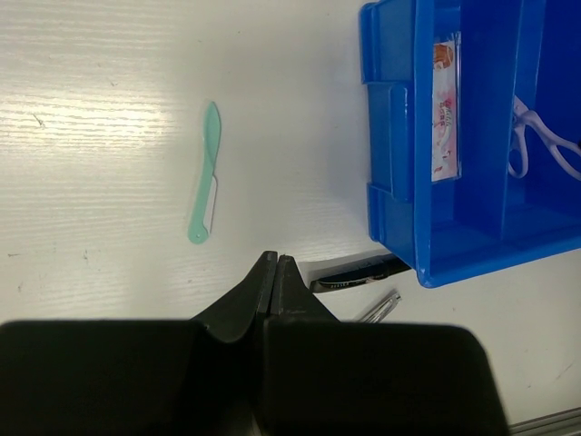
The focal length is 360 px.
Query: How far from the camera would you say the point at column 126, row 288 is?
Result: 27.8 cm.
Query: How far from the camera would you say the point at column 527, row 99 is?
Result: 31.6 cm.
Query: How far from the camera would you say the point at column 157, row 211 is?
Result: 26.6 cm.
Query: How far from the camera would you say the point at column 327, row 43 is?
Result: 26.2 cm.
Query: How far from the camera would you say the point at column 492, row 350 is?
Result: 41.3 cm.
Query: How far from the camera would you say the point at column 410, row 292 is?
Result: 35.4 cm.
